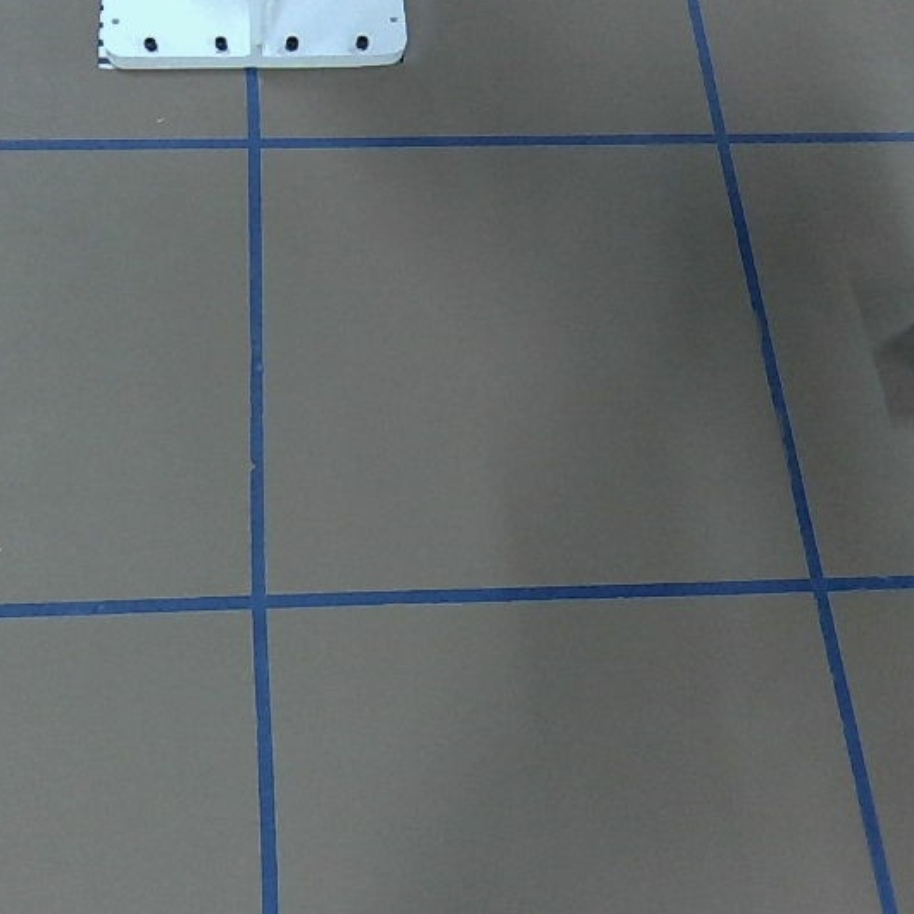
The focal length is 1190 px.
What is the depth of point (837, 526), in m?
0.879
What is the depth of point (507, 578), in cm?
85.0
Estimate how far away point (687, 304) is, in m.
0.953
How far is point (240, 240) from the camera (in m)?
0.957
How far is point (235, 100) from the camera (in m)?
1.015
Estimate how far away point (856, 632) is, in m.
0.845
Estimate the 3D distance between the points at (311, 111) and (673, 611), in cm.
51.0
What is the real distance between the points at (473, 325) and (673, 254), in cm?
18.2
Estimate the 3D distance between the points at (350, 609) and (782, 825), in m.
0.318
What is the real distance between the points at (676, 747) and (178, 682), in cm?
34.1
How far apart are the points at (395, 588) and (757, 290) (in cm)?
39.4
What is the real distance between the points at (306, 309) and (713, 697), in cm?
41.4
